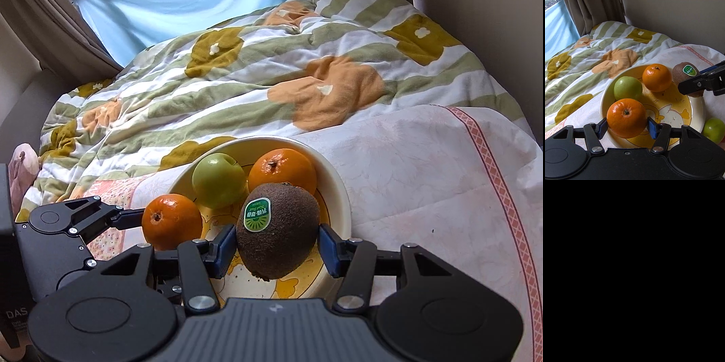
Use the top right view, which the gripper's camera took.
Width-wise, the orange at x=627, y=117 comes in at 5.2 centimetres.
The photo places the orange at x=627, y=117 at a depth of 12.3 centimetres.
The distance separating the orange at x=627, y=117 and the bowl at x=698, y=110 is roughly 14.0 centimetres.
